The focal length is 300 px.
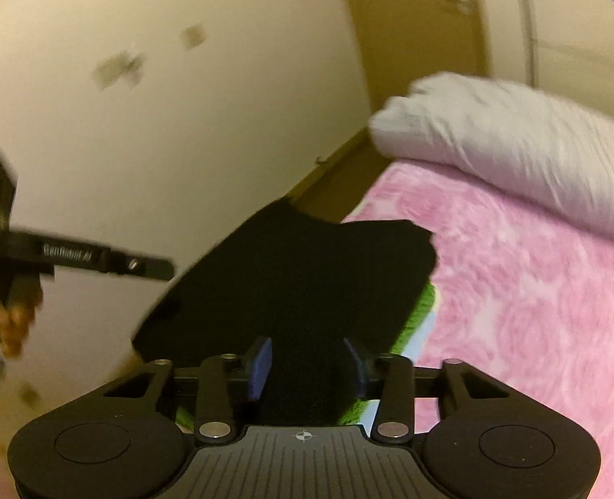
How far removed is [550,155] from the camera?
1.369 feet

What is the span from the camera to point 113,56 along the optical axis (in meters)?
0.738

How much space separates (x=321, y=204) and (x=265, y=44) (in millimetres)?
910

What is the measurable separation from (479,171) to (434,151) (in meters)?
0.109

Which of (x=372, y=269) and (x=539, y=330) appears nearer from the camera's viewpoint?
(x=372, y=269)

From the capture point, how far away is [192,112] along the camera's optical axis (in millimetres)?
1073

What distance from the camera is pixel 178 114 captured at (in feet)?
3.375

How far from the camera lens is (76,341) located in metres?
0.882

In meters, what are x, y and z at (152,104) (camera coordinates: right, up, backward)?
(-0.568, 0.550, -0.928)

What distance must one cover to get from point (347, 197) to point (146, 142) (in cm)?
104.8

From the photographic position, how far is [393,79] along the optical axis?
179.7 centimetres

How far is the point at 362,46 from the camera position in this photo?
1726mm

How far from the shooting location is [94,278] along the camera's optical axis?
0.921 metres

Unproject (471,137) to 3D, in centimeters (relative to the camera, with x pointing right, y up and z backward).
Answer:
(33.3, 23.4, -52.4)

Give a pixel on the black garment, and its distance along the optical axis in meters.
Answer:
[304, 289], 0.287 meters

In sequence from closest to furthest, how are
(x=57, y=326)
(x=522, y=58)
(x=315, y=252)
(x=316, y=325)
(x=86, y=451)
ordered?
1. (x=86, y=451)
2. (x=316, y=325)
3. (x=315, y=252)
4. (x=57, y=326)
5. (x=522, y=58)

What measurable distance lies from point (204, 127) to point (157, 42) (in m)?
0.429
